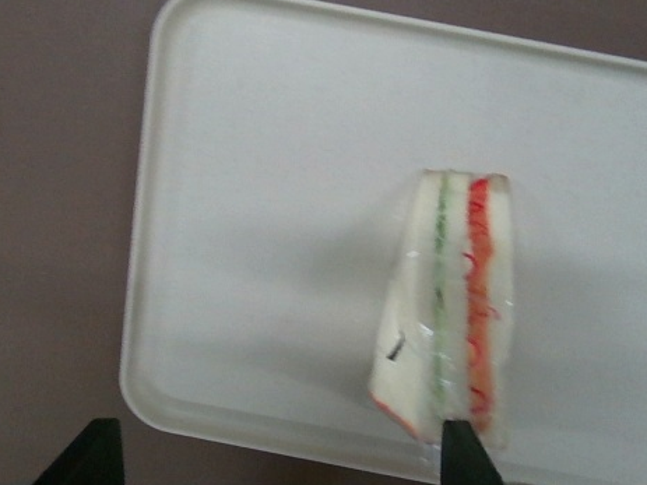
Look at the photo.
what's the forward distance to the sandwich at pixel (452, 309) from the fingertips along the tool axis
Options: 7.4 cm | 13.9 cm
7.4 cm
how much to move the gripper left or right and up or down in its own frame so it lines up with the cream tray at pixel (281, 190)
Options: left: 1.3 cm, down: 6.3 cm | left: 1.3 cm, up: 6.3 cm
left: 1.3 cm, up: 6.3 cm
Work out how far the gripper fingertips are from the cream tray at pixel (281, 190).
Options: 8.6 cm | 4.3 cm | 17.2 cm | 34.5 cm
17.2 cm
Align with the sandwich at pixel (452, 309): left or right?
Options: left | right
right
